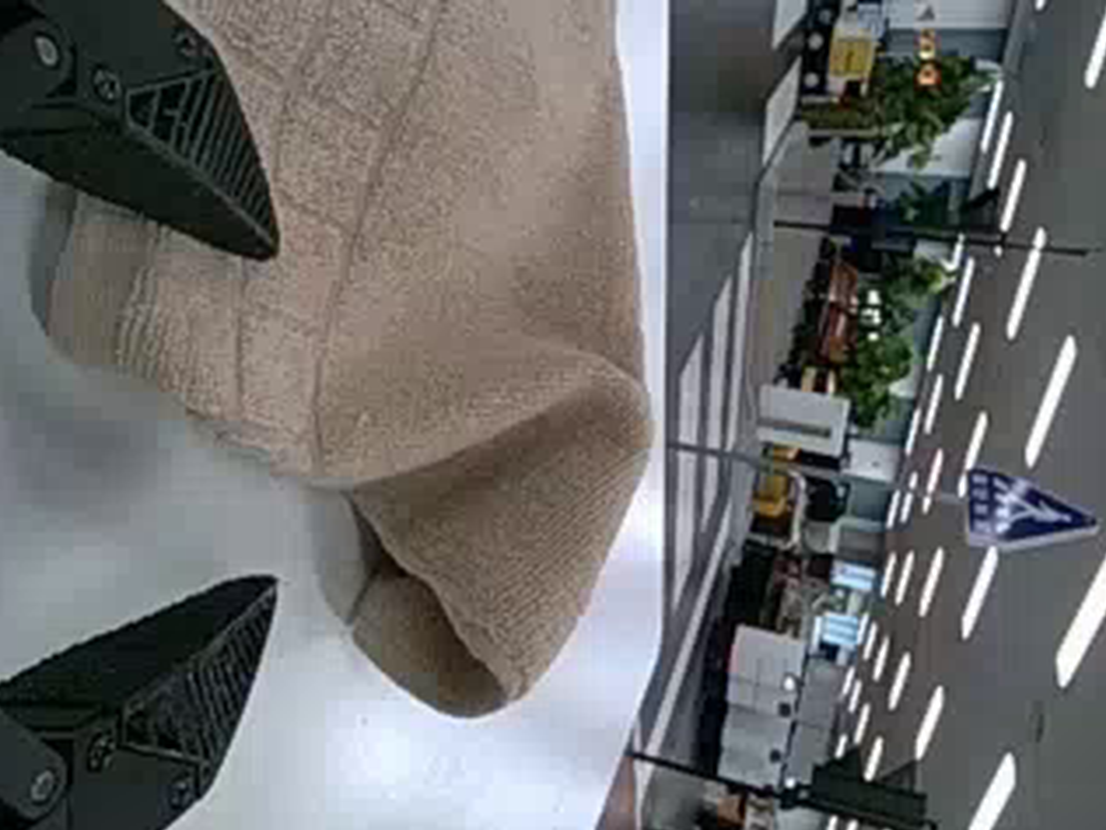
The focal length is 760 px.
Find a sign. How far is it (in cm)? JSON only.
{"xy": [1020, 516], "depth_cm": 310.9}
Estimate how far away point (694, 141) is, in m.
4.173
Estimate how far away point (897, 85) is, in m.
8.426
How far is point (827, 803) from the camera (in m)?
4.810
